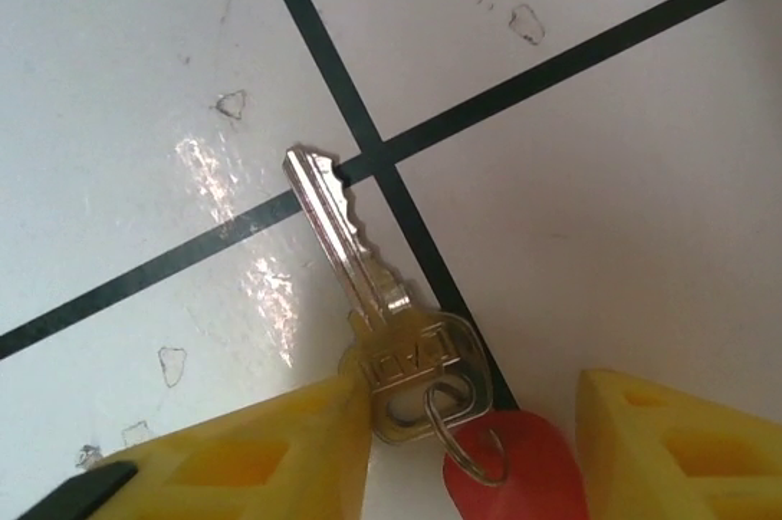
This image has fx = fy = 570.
Answer right or left: which side of the red tag @ <541, 496> is the gripper on in the image? Answer: Left.
To get to the key @ <407, 348> in this view, which way must the red tag @ <541, 496> slide, left or right? Answer: Left.
Considering only vertical motion in the image, which direction moves the gripper toward the red tag @ <541, 496>? Answer: Down.
